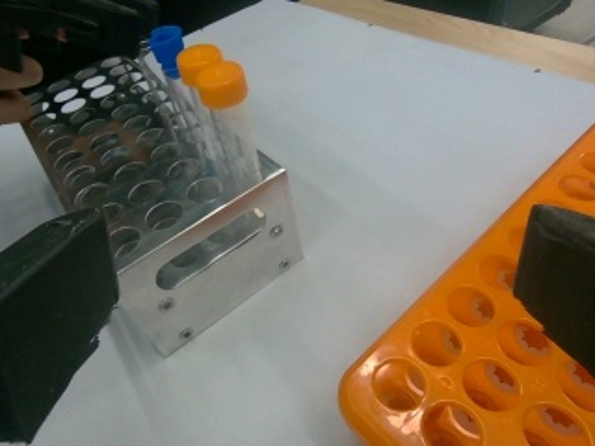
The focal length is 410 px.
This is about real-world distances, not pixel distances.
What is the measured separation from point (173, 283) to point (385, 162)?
18.3 centimetres

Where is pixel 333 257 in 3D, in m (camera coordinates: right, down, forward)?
(0.023, 0.022, 0.255)

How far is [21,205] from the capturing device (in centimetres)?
34.1

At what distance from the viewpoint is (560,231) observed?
0.075 metres

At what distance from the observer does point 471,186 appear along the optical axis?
27.7 cm

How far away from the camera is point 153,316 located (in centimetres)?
20.1

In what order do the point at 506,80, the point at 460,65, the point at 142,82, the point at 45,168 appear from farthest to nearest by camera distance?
1. the point at 460,65
2. the point at 506,80
3. the point at 142,82
4. the point at 45,168

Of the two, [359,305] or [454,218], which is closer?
[359,305]

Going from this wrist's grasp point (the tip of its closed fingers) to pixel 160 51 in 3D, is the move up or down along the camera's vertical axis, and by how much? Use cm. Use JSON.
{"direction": "up", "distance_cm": 9.2}

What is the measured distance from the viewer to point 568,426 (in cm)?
13.5

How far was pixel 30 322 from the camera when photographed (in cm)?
6.0

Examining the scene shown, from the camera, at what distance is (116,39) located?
0.695 feet

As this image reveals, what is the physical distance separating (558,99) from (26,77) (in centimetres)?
38.0

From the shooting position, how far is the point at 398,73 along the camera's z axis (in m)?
0.391

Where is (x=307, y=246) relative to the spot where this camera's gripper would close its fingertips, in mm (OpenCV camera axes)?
(1, 9, 151)

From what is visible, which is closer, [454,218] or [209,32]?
[454,218]

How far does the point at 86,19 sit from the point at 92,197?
0.093 meters

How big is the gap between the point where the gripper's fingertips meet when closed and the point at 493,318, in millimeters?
91

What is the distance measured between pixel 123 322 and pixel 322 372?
12.6 centimetres

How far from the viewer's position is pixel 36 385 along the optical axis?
0.061 m

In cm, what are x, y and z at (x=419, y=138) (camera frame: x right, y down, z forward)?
(9.5, -6.7, 32.0)

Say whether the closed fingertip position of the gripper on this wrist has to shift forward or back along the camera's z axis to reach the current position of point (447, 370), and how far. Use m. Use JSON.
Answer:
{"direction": "forward", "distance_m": 0.037}

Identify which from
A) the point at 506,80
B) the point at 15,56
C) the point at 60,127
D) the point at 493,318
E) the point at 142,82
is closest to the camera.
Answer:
the point at 493,318

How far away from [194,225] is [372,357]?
0.319 feet

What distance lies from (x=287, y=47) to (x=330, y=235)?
0.967 ft

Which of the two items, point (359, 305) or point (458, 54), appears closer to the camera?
point (359, 305)

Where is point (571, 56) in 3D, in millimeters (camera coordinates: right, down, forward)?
(269, -163, 401)
